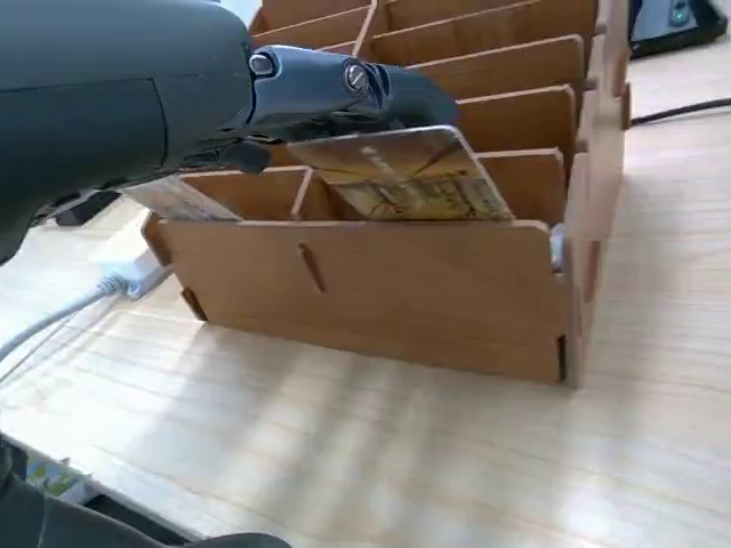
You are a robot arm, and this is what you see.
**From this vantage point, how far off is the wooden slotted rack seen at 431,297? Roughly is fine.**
about 17 cm

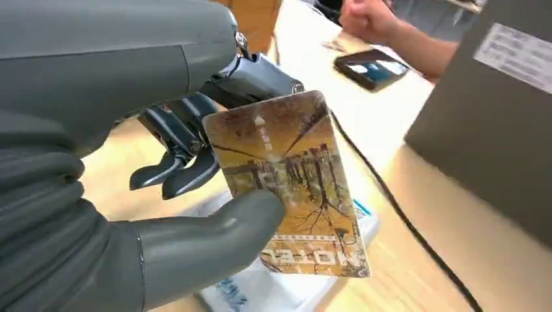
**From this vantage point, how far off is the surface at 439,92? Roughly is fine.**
about 27 cm

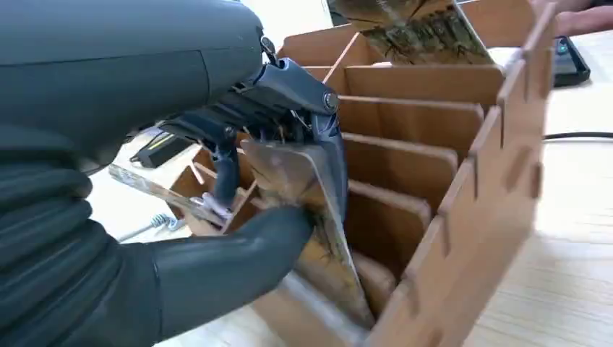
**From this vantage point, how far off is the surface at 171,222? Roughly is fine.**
about 30 cm

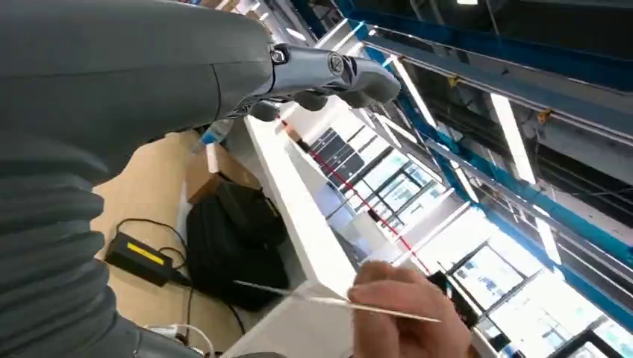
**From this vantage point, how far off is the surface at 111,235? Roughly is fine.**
about 54 cm

